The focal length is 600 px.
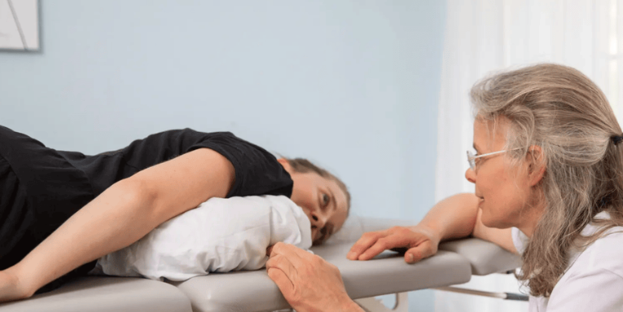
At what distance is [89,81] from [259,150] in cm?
135

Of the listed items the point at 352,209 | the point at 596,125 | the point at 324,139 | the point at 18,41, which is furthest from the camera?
the point at 324,139

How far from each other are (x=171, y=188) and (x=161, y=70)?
5.17 feet

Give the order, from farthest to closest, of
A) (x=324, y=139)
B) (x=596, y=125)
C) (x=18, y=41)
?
(x=324, y=139), (x=18, y=41), (x=596, y=125)

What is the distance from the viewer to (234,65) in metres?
2.70

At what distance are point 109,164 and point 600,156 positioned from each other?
3.28 feet

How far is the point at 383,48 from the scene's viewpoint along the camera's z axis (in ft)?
10.1

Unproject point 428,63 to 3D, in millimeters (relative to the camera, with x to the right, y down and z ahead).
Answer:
(627, -492, 3189)

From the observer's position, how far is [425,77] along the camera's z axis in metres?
3.18

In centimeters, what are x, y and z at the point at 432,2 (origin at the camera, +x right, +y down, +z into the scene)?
(64, -82, 319)

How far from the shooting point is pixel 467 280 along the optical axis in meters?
1.41

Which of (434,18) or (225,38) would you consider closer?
(225,38)

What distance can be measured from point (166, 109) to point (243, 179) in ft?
4.69

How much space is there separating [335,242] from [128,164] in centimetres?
65

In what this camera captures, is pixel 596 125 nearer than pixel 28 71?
Yes

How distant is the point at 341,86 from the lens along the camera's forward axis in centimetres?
296

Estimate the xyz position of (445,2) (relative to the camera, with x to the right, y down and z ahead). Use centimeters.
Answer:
(72, -82, 320)

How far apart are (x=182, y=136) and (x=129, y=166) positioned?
13 cm

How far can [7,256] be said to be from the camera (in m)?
1.00

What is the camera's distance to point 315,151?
289 cm

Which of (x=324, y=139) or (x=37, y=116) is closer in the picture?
(x=37, y=116)

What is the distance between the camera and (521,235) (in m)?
1.48

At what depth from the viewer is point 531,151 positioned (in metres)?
1.11
